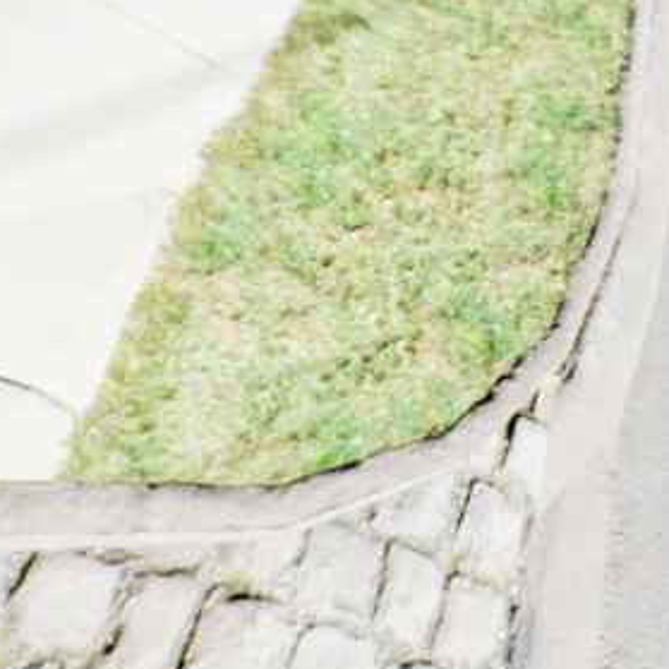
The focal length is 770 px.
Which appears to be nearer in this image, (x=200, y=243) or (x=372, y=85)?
(x=200, y=243)

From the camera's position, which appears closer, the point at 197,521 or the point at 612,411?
the point at 197,521

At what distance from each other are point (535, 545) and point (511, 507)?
0.57ft

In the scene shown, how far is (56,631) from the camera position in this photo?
2341 millimetres

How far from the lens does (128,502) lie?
8.23 ft

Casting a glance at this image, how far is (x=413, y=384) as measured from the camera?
120 inches

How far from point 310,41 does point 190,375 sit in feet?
6.12

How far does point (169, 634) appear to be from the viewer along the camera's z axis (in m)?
2.43

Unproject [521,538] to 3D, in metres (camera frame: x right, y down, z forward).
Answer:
(0.75, 0.80, 3.01)

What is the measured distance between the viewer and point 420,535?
9.38ft

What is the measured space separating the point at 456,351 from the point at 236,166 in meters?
1.18

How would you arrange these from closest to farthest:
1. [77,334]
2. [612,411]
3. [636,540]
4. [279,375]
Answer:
[77,334] < [279,375] < [636,540] < [612,411]

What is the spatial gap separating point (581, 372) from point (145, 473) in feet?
6.56

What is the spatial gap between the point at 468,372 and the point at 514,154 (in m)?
1.39

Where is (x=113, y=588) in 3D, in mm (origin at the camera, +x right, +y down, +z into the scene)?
(-613, 729, 2435)

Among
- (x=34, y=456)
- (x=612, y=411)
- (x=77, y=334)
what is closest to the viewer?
(x=34, y=456)

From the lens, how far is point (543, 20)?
4.61 meters

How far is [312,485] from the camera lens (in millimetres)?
2728

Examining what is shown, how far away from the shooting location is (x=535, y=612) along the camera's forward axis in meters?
2.89

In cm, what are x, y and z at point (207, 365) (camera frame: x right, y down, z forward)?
(-42, 10, 279)

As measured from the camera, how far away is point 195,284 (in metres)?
2.91

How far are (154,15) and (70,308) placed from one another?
147cm
